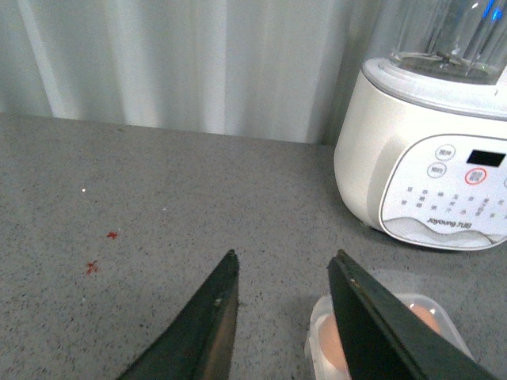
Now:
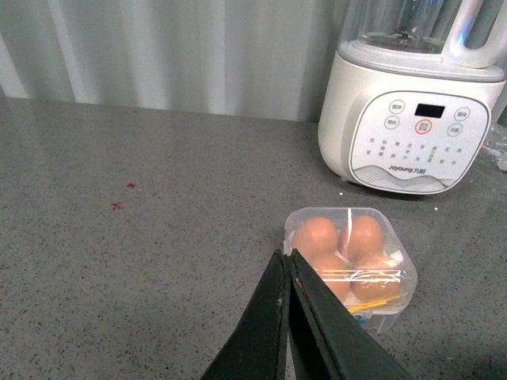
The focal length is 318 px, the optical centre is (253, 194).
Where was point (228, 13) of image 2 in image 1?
[230, 21]
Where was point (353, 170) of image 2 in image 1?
[383, 221]
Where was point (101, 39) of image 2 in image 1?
[82, 47]
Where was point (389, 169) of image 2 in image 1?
[427, 221]
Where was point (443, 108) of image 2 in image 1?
[503, 155]
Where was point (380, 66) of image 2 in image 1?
[424, 100]
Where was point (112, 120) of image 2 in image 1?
[95, 141]
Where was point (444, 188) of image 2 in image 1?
[491, 243]
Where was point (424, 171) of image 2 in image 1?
[469, 225]
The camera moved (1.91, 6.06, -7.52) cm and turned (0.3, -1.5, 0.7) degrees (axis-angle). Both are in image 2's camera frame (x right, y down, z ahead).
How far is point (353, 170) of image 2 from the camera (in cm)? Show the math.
In image 1: (383, 221)
Lens distortion: small
With the camera's turn undone = (383, 221) rotated by (-0.3, 1.5, -0.7) degrees = (393, 221)
Shift in y = 221 - 170 = 51 px
Pixels from centre = 221 - 194 = 27 px
Depth = (focal length × move down - pixels from centre × move ahead) / shift = (318 × 6.06 - 27 × (-7.52)) / 51 = (1927.08 - (-203.04)) / 51 = 2130.12 / 51 = 41.8 cm
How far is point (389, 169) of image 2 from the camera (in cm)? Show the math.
In image 1: (427, 221)
Lens distortion: small
With the camera's turn undone = (427, 221) rotated by (-0.3, 1.5, -0.7) degrees = (438, 221)
Shift in y = 221 - 169 = 52 px
Pixels from centre = 221 - 194 = 27 px
Depth = (focal length × move down - pixels from centre × move ahead) / shift = (318 × 6.06 - 27 × (-7.52)) / 52 = (1927.08 - (-203.04)) / 52 = 2130.12 / 52 = 41.0 cm
